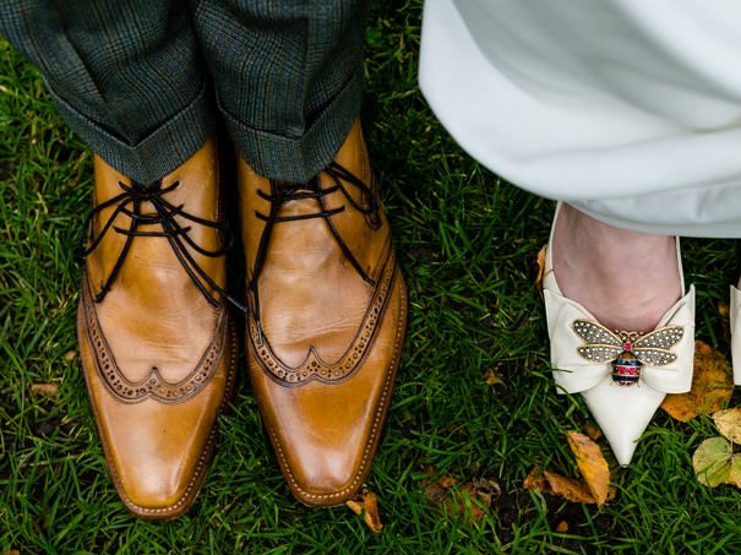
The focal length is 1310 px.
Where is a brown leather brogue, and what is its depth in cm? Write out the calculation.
Location: (323, 320)
Endpoints: (327, 504), (357, 121)
Apparent size = sqrt((357 - 327)^2 + (504 - 121)^2) = 384 px
Actual size: about 26.8 cm
Depth = focal length * actual size / apparent size = 1310 * 26.8 / 384 = 91.4 cm
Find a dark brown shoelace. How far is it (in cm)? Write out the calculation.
Location: (319, 195)
Endpoints: (249, 282), (361, 179)
Apparent size = sqrt((361 - 249)^2 + (282 - 179)^2) = 152 px
Actual size: about 10.5 cm
Depth = focal length * actual size / apparent size = 1310 * 10.5 / 152 = 90.5 cm
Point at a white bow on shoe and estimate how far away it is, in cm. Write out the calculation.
Location: (619, 362)
Endpoints: (543, 273), (658, 406)
Apparent size = sqrt((658 - 543)^2 + (406 - 273)^2) = 176 px
Actual size: about 12.6 cm
Depth = focal length * actual size / apparent size = 1310 * 12.6 / 176 = 93.8 cm
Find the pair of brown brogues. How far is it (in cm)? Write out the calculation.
Location: (196, 336)
Endpoints: (112, 475), (369, 163)
Apparent size = sqrt((369 - 112)^2 + (475 - 163)^2) = 404 px
Actual size: about 28.2 cm
Depth = focal length * actual size / apparent size = 1310 * 28.2 / 404 = 91.4 cm
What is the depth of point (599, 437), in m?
0.97
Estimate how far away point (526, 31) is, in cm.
68.6
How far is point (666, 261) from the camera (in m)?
0.93
